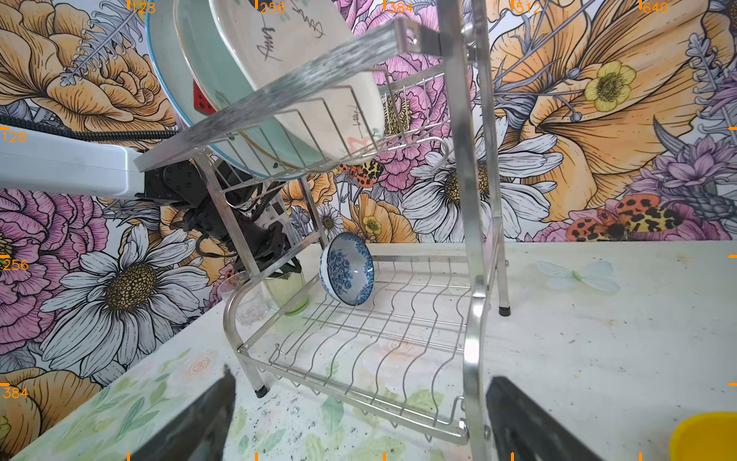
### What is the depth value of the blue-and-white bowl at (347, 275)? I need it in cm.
48.6 cm

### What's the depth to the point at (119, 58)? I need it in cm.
58.1 cm

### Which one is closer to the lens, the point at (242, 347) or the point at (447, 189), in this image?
the point at (242, 347)

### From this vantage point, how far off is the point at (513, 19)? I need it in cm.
43.6 cm

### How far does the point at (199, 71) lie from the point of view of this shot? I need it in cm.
20.2 cm

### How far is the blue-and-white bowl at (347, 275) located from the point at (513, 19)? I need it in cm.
50.0 cm

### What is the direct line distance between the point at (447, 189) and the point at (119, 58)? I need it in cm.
79.6 cm

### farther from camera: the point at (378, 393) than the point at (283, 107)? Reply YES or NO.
YES

